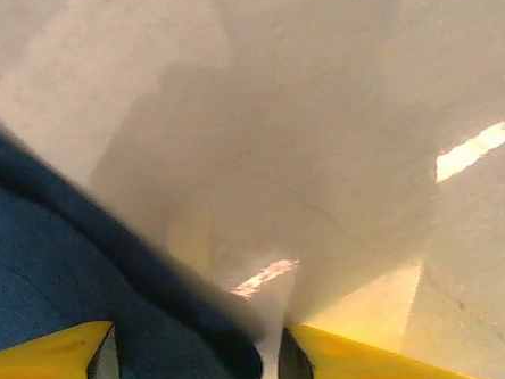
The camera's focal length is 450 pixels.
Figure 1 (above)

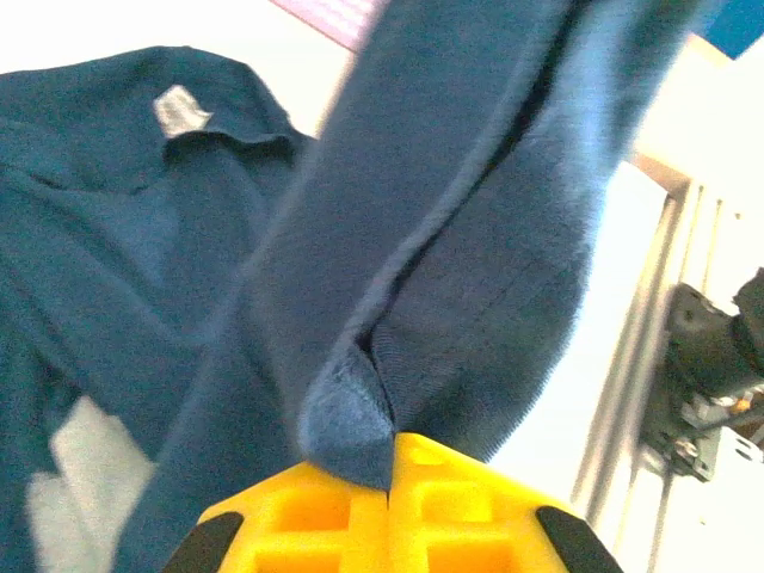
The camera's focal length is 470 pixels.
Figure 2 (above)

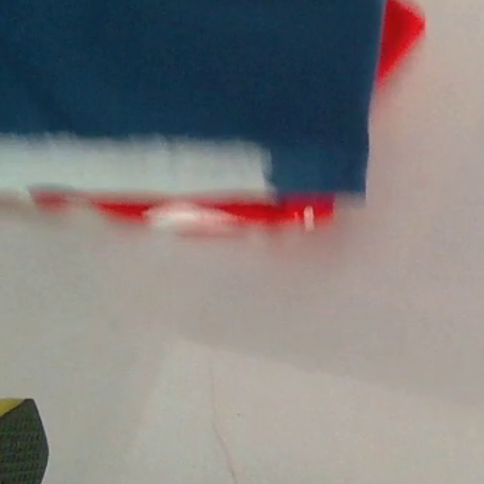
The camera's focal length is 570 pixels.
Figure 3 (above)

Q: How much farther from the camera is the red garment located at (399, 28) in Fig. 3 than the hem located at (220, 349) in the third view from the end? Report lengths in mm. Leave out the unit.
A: 221
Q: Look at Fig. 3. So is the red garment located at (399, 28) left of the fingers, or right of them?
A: right
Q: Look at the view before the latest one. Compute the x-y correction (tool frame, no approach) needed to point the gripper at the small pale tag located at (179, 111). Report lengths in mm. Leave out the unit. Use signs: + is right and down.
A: (-163, -37)
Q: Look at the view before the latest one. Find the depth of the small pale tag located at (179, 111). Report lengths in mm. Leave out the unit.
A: 365
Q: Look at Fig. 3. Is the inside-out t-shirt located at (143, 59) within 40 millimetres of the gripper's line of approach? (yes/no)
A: No
